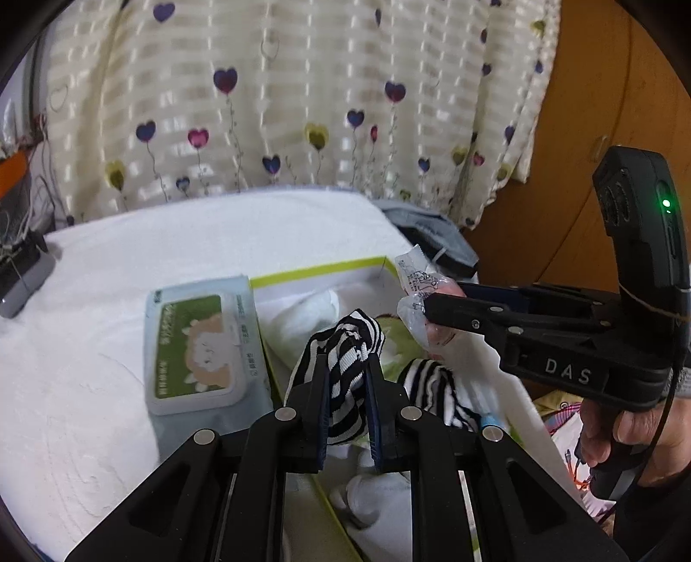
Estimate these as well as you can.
### At what distance from the camera does the point at (433, 328) appear? Measure in centimetres.
15.3 cm

### The point at (279, 126) — depth? Measure in centimetres.
47.8 cm

### Find the distance between the point at (233, 135) and the camera. Measure in centimetres.
48.8 cm

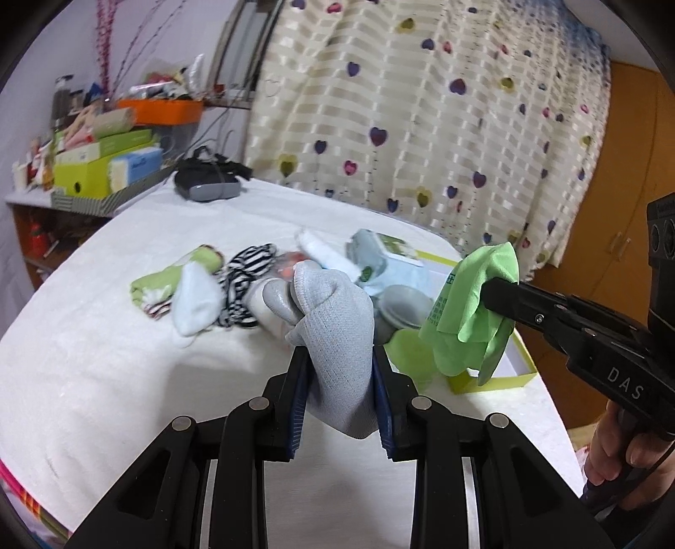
### At what distance from the camera does the point at (457, 224) appear? Measure in centimetres.
92.9 cm

### The point at (331, 97) — depth? Measure in centimetres.
60.5 cm

### Find the distance between the point at (344, 398) and the camera. Measure in centimetres.
9.7 cm

